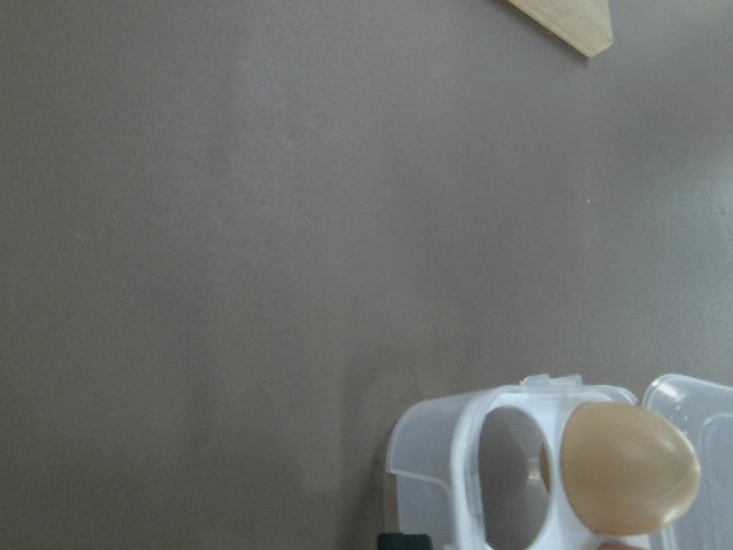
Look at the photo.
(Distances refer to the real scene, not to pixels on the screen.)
Q: Calculate the distance from the spot at 197,437 to the spot at 290,230. Roughly is fine. Spell it out.
A: seven centimetres
Q: Depth of the spot at 521,180 from the viewer? Roughly is fine. Spell it out.
A: twenty-six centimetres
Q: Estimate the extra distance from the camera to the spot at 566,111 compared with the spot at 197,437. Roughly is fine. Spell it out.
A: fifteen centimetres
Q: If I'm looking through this camera, how far away is the spot at 209,511? Roughly is fine. Spell it out.
A: fourteen centimetres
Q: So how far away from us is the spot at 691,259 in this picture? Roughly is fine. Spell it out.
A: thirty-four centimetres
Q: Is the spot at 290,230 less than 8.3 centimetres out from the lens? Reply YES or NO.
A: NO
Q: How far is the spot at 209,511 away from the spot at 691,259? Roughly is fine. Spell it out.
A: thirty-three centimetres
